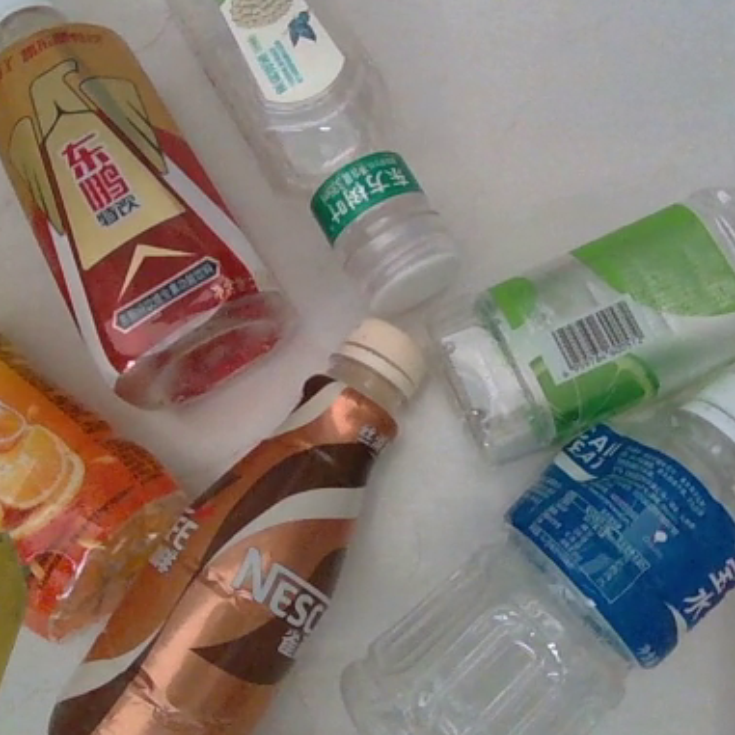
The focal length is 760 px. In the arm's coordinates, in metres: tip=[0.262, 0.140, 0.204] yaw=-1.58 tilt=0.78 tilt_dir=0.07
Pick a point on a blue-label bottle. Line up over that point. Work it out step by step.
Blue-label bottle: pixel (600, 573)
Where the gripper would land: (432, 556)
Gap right in the image ~ 0.048 m
Gap up in the image ~ -0.004 m
Image right, in the arm's axes = (cos(yaw), sin(yaw)) = (cos(-1.58), sin(-1.58)) = (-0.009, -1.000)
Image up, in the arm's axes = (-sin(yaw), cos(yaw)) = (1.000, -0.009)
Move = gap right * image right + gap up * image up = 0.048 * (-0.009, -1.000) + (-0.004) * (1.000, -0.009) = (-0.004, -0.048) m
New position = tip + move = (0.262, 0.140) + (-0.004, -0.048) = (0.258, 0.092) m
Distance to move = sqrt((-0.004)**2 + (-0.048)**2) = 0.048 m
Lined up before the move (within 0.02 m)? 0.048 >= 0.02, so no
